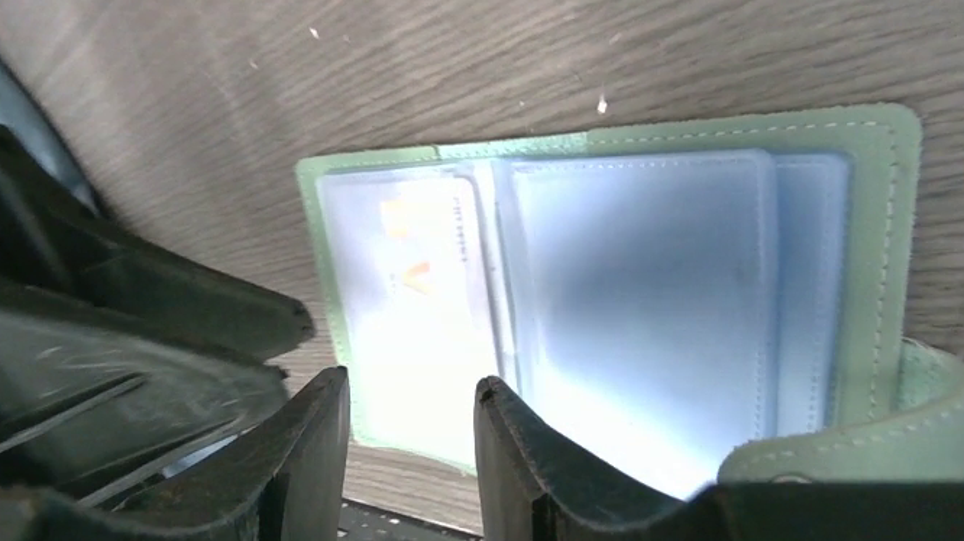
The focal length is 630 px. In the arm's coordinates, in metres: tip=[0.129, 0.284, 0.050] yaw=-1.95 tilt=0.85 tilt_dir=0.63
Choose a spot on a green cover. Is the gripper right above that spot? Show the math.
Green cover: pixel (870, 132)
Where the gripper would land: (498, 339)
Gap right in the image ~ 0.070 m
Gap up in the image ~ 0.063 m
Image right, in the arm's axes = (cos(yaw), sin(yaw)) = (cos(-1.95), sin(-1.95)) = (-0.370, -0.929)
Image up, in the arm's axes = (-sin(yaw), cos(yaw)) = (0.929, -0.370)
Move = gap right * image right + gap up * image up = 0.070 * (-0.370, -0.929) + 0.063 * (0.929, -0.370) = (0.033, -0.088) m
New position = tip + move = (0.129, 0.284) + (0.033, -0.088) = (0.162, 0.196) m
Length of the move = sqrt(0.033**2 + (-0.088)**2) = 0.094 m
Lined up (within 0.02 m)? 0.094 >= 0.02, so no
